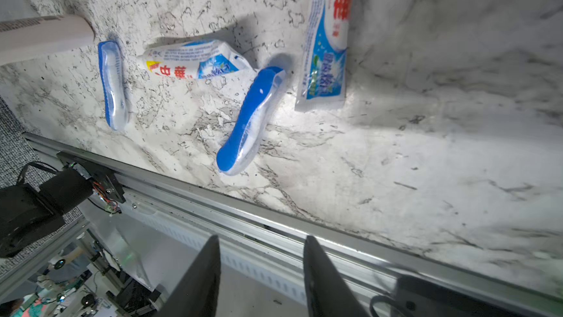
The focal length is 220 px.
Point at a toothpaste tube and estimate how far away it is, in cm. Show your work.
Position in the image: (321, 85)
Opposite edges: (308, 22), (348, 27)
Size in the image = sqrt((348 - 308)^2 + (27 - 22)^2) = 40 px
True size ≈ 1.9 cm
Distance = focal length * true size / size in the image = 220 * 1.9 / 40 = 10.4 cm
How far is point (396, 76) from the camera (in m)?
0.11
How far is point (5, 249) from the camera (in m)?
0.31
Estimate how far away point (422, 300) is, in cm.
15.7
